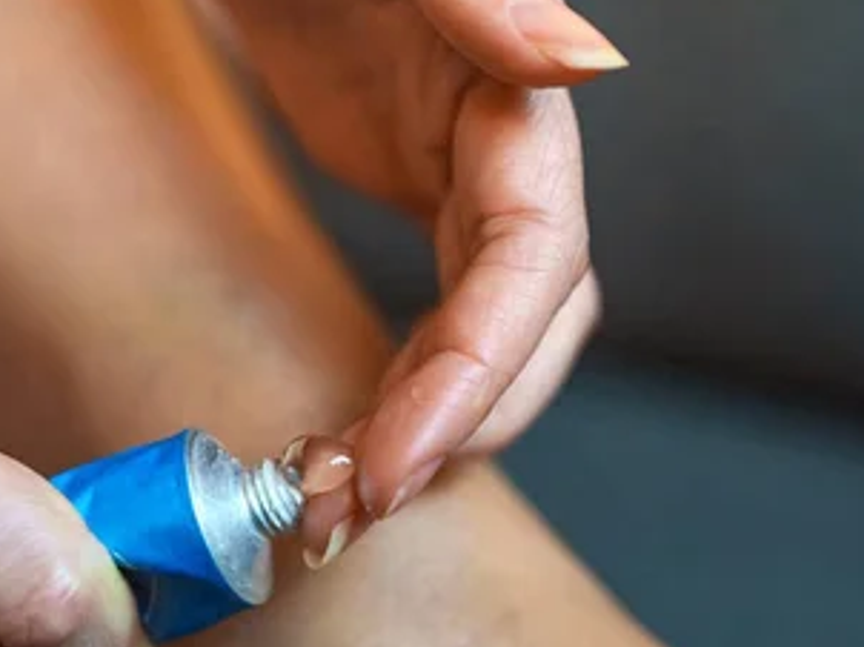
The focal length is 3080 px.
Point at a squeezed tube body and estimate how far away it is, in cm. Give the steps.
Position in the image: (187, 528)
Opposite edges: (58, 476), (270, 562)
Span in the image = sqrt((270 - 58)^2 + (562 - 476)^2) = 229 px
Physical span ≈ 3.1 cm
Depth = focal length * physical span / span in the image = 3080 * 3.1 / 229 = 41.7 cm
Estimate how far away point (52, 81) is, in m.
0.480
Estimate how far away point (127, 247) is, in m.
0.477
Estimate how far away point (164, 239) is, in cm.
47.9
